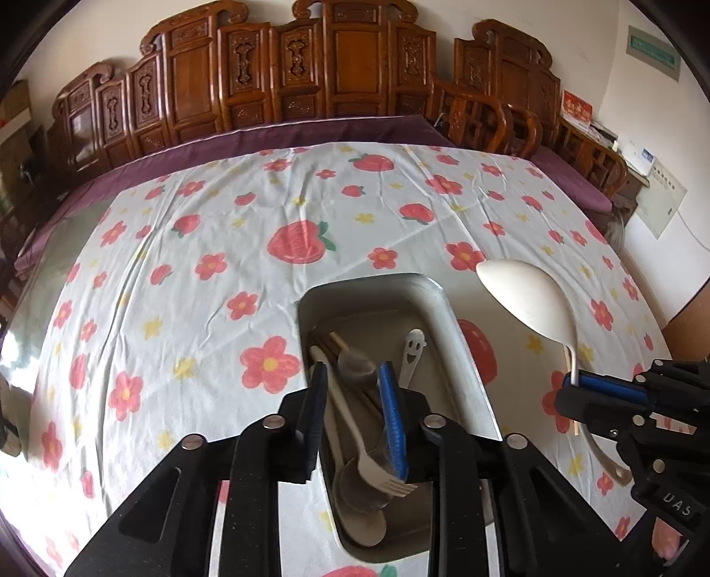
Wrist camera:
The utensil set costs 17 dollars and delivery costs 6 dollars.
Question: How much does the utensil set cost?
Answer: The utensil set costs 17 dollars.

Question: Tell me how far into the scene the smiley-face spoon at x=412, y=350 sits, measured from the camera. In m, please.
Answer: 0.238

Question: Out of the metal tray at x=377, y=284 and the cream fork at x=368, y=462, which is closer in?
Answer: cream fork

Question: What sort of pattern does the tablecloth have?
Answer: Red and yellow flowers with red fruit

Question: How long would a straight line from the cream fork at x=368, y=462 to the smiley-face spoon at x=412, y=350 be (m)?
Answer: 0.105

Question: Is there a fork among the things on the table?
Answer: Yes, there is a pale fork in the metal tray.

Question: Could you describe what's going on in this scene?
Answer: Black robotic grippers are reaching over a table covered with a bright printed cloth, and the one on the right is holding a large pale spoon. A metal tray on the table holds several utensils. Behind the table are carved wooden seats against a plain wall.

